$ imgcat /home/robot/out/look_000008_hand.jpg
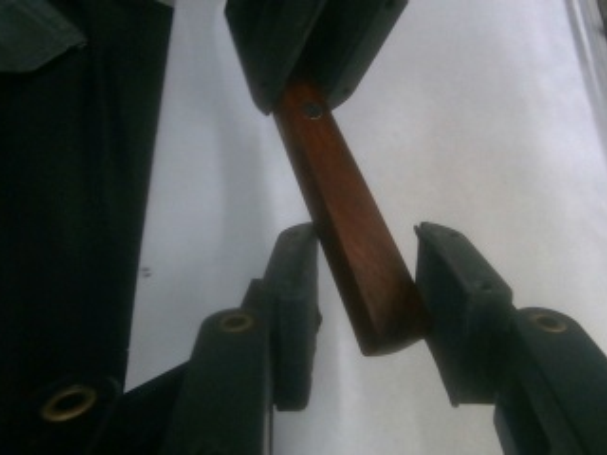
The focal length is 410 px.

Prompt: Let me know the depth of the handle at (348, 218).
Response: Roughly 0.092 m.

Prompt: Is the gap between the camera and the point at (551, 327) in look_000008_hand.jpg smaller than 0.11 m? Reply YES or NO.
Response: YES

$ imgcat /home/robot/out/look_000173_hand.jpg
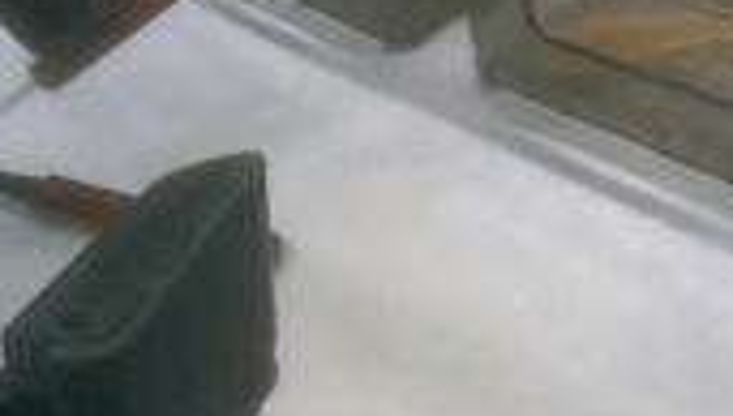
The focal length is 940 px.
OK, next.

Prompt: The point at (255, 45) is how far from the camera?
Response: Depth: 0.394 m.

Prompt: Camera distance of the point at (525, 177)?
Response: That's 0.300 m.

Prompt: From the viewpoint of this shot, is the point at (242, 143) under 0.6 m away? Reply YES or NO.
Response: YES

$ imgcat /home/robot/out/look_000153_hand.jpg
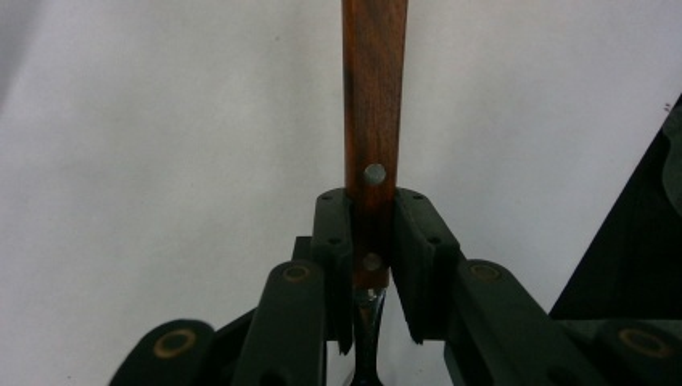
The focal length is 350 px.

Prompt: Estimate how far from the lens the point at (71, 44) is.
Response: It's roughly 0.121 m from the lens.

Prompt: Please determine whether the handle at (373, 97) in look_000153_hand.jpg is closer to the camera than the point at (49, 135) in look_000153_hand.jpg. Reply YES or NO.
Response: YES

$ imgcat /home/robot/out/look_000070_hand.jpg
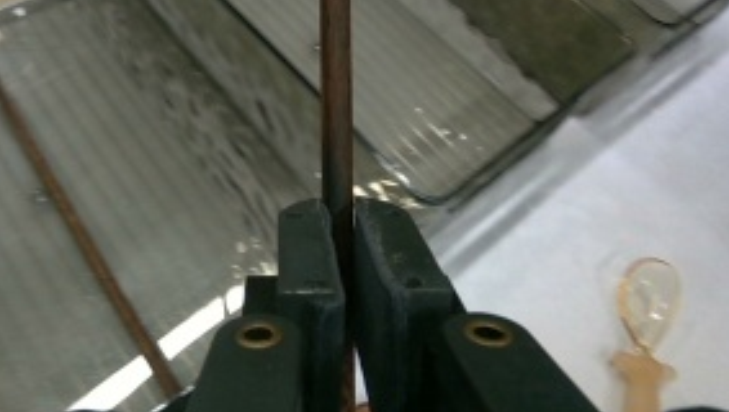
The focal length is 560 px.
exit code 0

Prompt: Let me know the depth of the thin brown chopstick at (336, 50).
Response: 0.089 m or so.

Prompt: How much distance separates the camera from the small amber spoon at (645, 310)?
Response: Estimated at 0.304 m.

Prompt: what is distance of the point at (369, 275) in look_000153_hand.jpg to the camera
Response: Approximately 0.092 m.

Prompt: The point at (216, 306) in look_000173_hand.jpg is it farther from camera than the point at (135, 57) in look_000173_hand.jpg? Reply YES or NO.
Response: NO

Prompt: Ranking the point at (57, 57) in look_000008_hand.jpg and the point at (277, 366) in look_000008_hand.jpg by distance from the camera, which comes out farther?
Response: The point at (57, 57) in look_000008_hand.jpg is the farther one.

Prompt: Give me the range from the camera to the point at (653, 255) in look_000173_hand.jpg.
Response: The point at (653, 255) in look_000173_hand.jpg sits about 0.263 m away.

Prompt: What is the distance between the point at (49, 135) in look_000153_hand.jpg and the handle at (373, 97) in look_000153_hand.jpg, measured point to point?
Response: Roughly 0.120 m.

